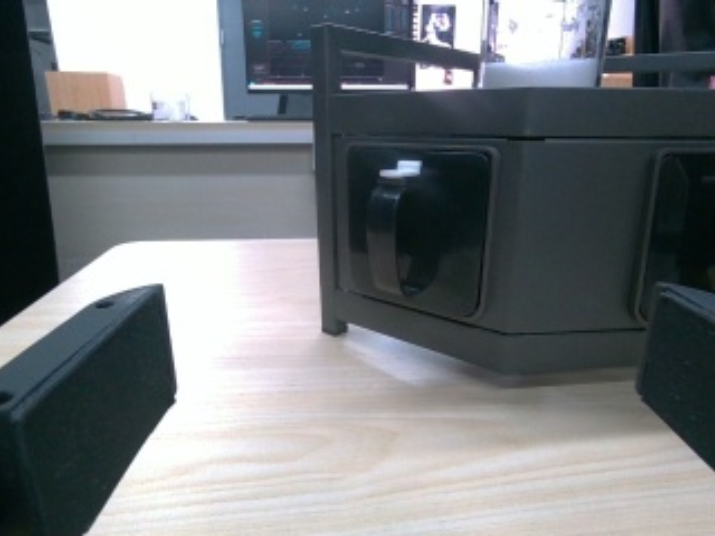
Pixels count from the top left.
Q1. Looking at this photo, what's the depth of the spot at 273,36? Give it in centimetres. A rough figure will do. Format: JSON
A1. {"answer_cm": 176}

Q2. Range to the spot at 27,217? Give it in centimetres. A rough figure will do. Format: JSON
A2. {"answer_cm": 118}

Q3. Can you tell how far the spot at 351,280 is from the camera? Give it in centimetres. A rough figure will do. Format: JSON
A3. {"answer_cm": 26}

Q4. Which is nearer to us in this shot, the spot at 159,166 or the spot at 523,331? Format: JSON
A4. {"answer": "spot at 523,331"}

Q5. So how far away from us is the spot at 488,333 in this picture? Give it in centimetres. A rough figure will do. Format: JSON
A5. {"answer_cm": 22}

Q6. How far off is the spot at 229,360 from whoever took this picture? Give it in centimetres. A rough figure will do. Format: JSON
A6. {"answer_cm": 26}

